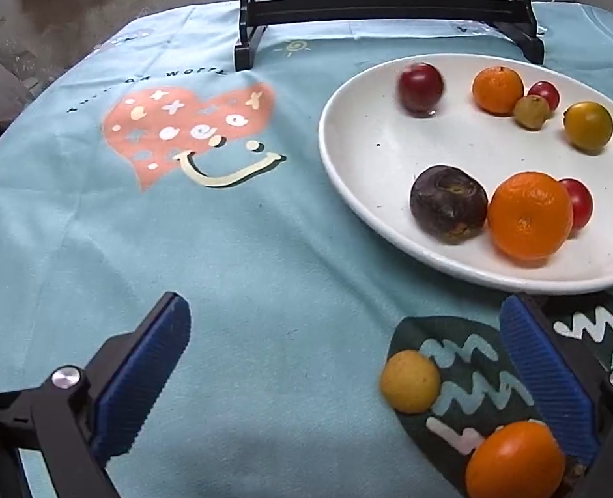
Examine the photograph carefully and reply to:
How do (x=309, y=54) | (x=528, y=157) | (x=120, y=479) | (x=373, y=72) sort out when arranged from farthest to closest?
(x=309, y=54)
(x=373, y=72)
(x=528, y=157)
(x=120, y=479)

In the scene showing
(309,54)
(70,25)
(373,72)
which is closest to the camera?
(373,72)

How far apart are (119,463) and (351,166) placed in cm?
21.4

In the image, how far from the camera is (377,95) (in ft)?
0.97

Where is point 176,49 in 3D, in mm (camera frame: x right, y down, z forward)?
(-172, -248, 448)

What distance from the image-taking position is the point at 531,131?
0.27 m

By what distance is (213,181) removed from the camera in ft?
0.87

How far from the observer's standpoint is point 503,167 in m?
0.25

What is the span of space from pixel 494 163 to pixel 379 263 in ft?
0.40

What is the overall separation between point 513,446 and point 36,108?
1.635 feet

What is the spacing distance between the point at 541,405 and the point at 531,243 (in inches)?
4.50

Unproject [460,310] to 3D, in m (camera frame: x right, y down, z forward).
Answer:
(0.076, 0.032, 0.189)

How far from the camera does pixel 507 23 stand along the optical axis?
16.40 inches

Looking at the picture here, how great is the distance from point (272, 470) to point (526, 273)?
15.6 centimetres

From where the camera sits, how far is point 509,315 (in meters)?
0.11

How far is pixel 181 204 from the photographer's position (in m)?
0.25

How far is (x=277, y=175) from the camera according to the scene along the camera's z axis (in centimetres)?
26.7

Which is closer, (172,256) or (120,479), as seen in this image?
(120,479)

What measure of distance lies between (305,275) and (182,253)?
75 mm

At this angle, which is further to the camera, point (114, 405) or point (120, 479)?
point (120, 479)

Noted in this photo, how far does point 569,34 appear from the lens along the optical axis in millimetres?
419

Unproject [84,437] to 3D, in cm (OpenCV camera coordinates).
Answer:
(-4.0, 3.6, 5.9)

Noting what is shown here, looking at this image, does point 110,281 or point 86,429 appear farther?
point 110,281
